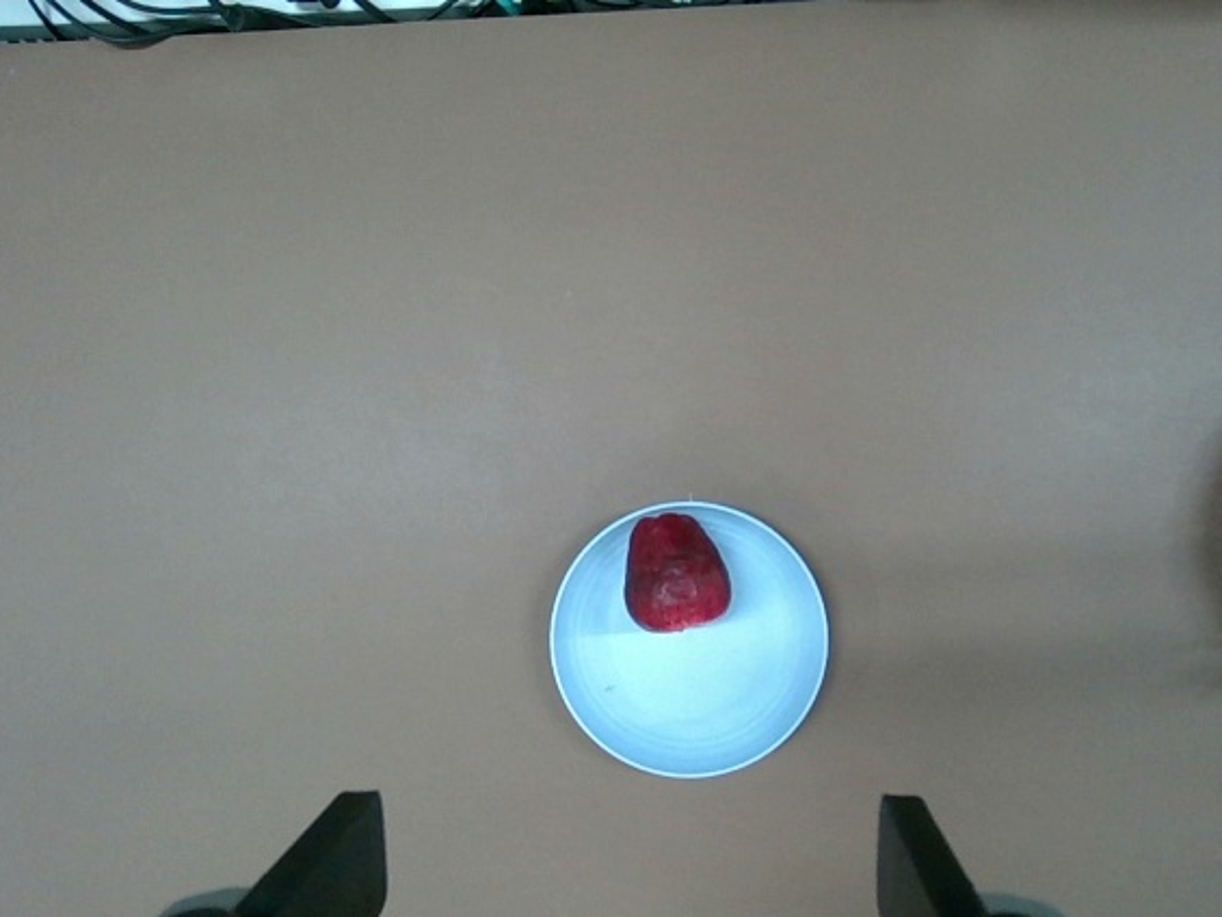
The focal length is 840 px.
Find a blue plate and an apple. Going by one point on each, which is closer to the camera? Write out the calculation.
Blue plate: pixel (699, 693), depth: about 61.8 cm
Apple: pixel (678, 572), depth: about 52.7 cm
Compare the depths: 52.7 < 61.8
Closer: apple
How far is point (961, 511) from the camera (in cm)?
61.8
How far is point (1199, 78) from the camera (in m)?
0.605
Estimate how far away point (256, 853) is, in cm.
63.3
